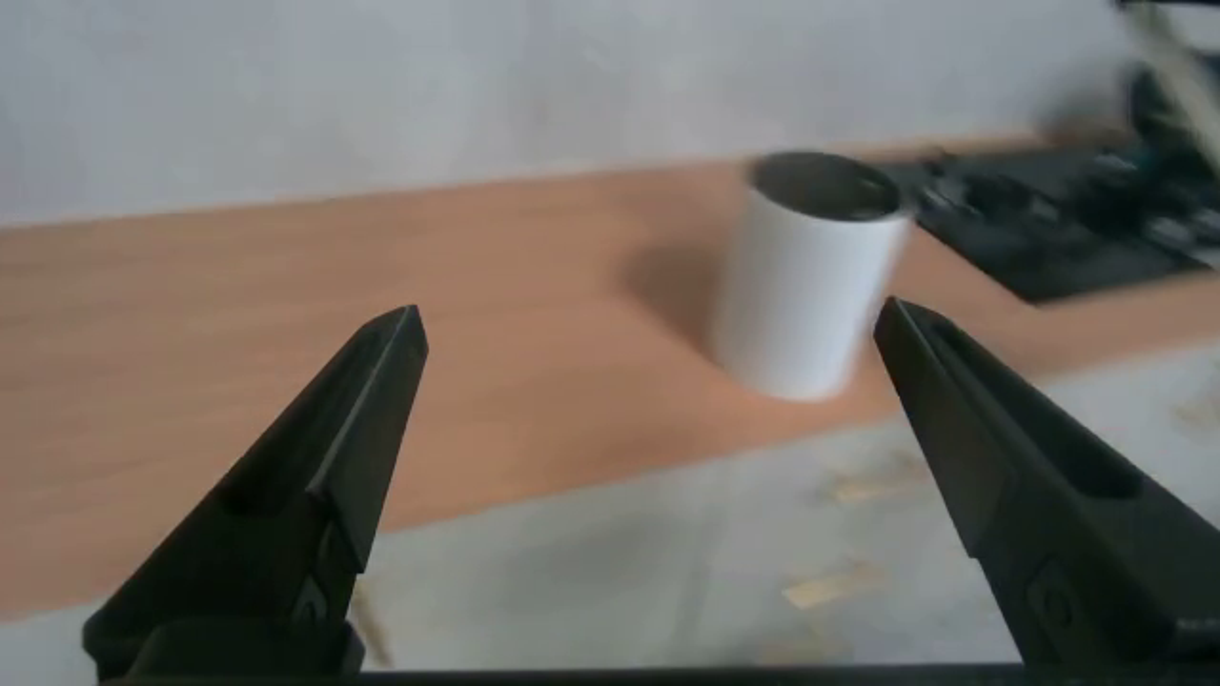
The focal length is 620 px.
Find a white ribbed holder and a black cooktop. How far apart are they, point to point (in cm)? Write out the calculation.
White ribbed holder: at (814, 248), depth ≈ 49.1 cm
Black cooktop: at (1077, 220), depth ≈ 92.6 cm
Offset across the image ≈ 56.1 cm
Depth offset = 92.6 − 49.1 = 43.5 cm
Distance = √(offset across the image² + depth offset²) = √(56.1² + 43.5²) = 71.0 cm
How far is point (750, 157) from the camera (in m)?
1.05
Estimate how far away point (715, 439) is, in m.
0.56
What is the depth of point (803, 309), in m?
0.53
